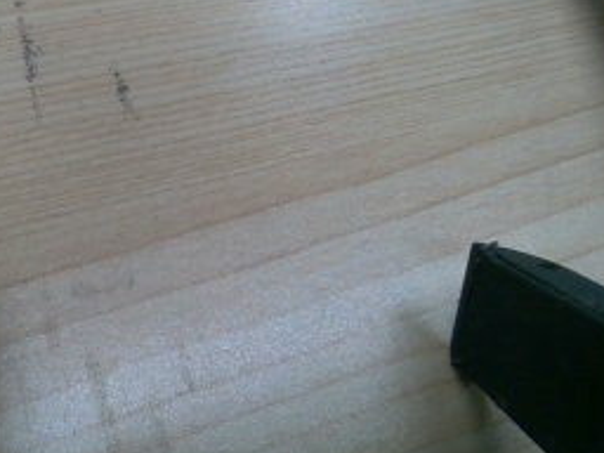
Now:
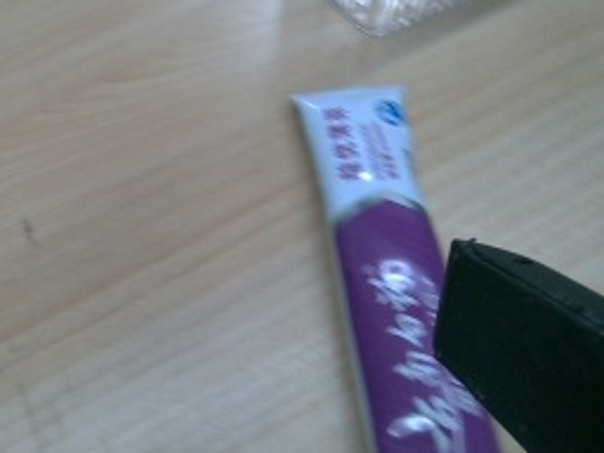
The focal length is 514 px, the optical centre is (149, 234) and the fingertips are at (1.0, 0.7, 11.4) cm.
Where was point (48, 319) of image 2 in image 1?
[151, 247]
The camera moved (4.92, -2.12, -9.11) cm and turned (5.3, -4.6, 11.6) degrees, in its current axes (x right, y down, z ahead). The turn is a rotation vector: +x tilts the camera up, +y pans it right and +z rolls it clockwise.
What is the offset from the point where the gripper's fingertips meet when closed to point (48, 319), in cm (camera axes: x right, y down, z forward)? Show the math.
Match in image 1: (151, 247)
Lens distortion: small
Without the rotation = (151, 247) rotated by (-5.3, 4.6, -11.6) degrees = (200, 290)
Shift in x = 200 − 48 = 152 px
Pixels from centre = 200 − 149 = 51 px
Depth = (focal length × move right − pixels from centre × move ahead) ÷ shift = (514 × 4.92 − 51 × (-9.11)) ÷ 152 = (2528.88 − (-464.61)) ÷ 152 = 2993.49 ÷ 152 = 19.7 cm
Right of the camera = (x − centre x) × depth ÷ focal length = (48 − 149) × 19.7 ÷ 514 = -3.9 cm
Down from the camera = (y − centre y) × depth ÷ focal length = (319 − 234) × 19.7 ÷ 514 = 3.3 cm
From the fingertips = (right, down, depth) − fingertips = (-3.9, 3.3, 19.7) − (1.0, 0.7, 11.4) = (-4.9, 2.6, 8.3) cm
Between the fingers? no
